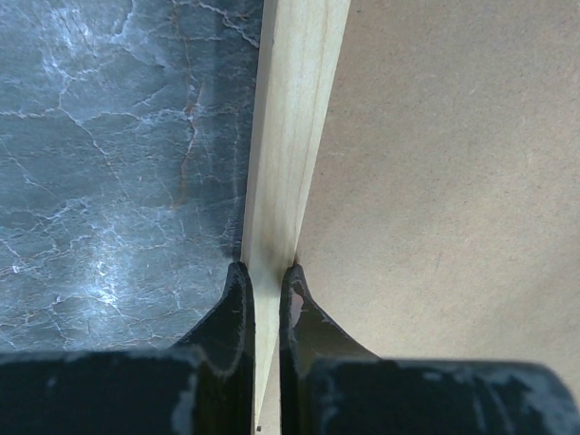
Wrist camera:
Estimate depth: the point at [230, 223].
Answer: around 5.5 inches
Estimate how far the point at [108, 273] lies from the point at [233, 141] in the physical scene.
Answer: around 2.7 inches
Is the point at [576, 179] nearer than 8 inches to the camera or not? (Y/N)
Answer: Y
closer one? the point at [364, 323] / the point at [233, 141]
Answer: the point at [233, 141]
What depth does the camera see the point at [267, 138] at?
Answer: around 4.4 inches
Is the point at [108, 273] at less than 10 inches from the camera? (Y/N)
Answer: Y
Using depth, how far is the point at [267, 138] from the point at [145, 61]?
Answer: around 1.4 inches
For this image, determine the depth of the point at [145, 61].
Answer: around 3.8 inches
